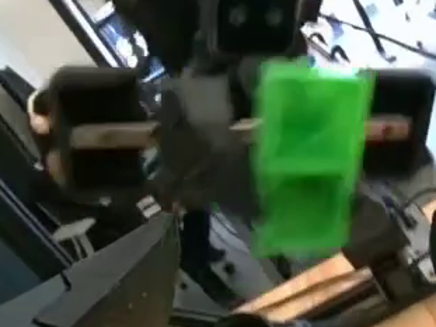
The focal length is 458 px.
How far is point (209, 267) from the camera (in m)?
2.85
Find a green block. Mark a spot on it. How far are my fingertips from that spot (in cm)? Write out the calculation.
Where the fingertips would meet: pixel (315, 237), depth ≈ 10.9 cm
Green block: pixel (306, 152), depth ≈ 14.8 cm
Forward = object depth − fingertip depth = 14.8 − 10.9 = 3.9 cm
Right of the fingertips ≈ 0.1 cm
Down from the fingertips ≈ -2.1 cm
Distance = √(forward² + right² + down²) = √(3.9² + 0.1² + (-2.1)²) = 4.4 cm
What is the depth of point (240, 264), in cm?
269.9
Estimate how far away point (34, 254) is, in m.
0.55
